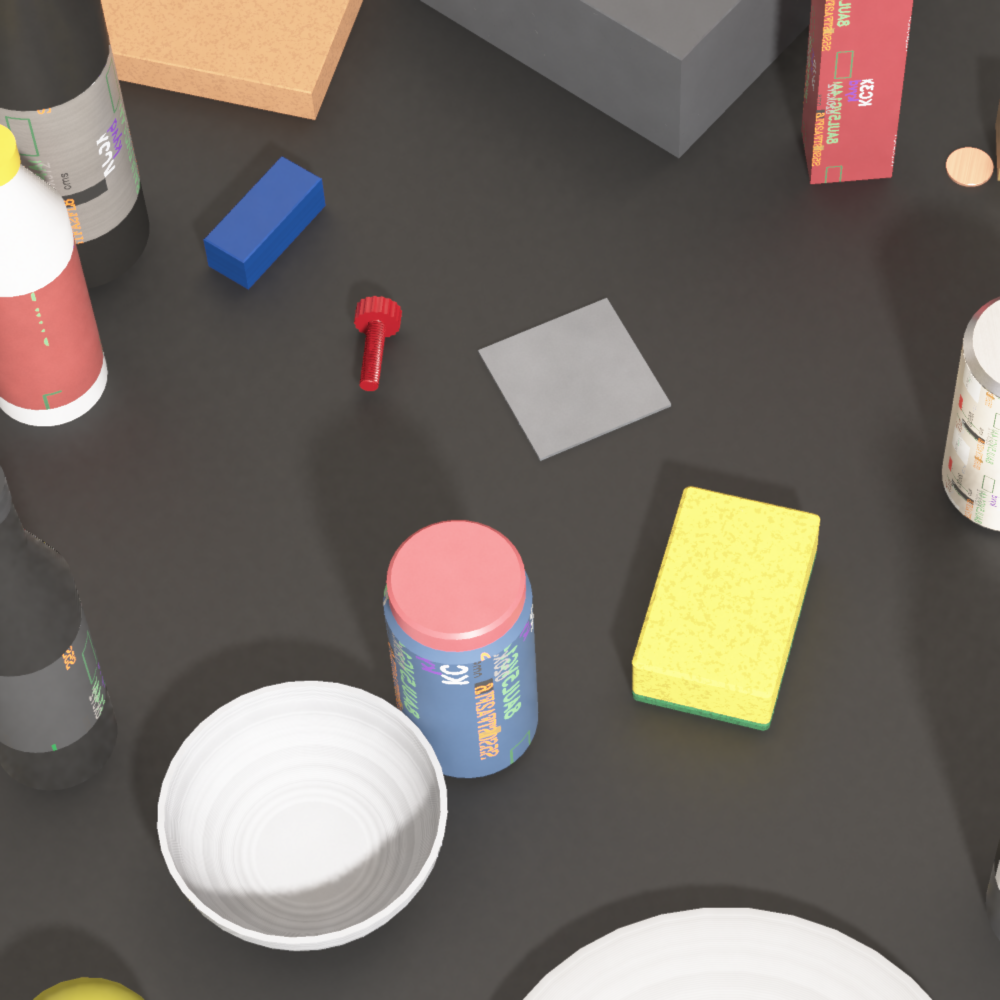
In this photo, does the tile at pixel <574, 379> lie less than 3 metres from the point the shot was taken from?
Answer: yes
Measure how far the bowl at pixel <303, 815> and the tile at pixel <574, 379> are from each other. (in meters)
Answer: 0.3
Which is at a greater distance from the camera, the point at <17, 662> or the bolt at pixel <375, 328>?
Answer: bolt at pixel <375, 328>
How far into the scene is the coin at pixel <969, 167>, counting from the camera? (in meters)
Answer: 1.6
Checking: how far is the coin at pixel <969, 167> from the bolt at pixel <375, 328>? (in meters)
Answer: 0.3
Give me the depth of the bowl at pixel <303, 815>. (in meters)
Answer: 1.5
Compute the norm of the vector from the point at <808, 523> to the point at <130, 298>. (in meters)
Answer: 0.4
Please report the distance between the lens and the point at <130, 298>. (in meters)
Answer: 1.6
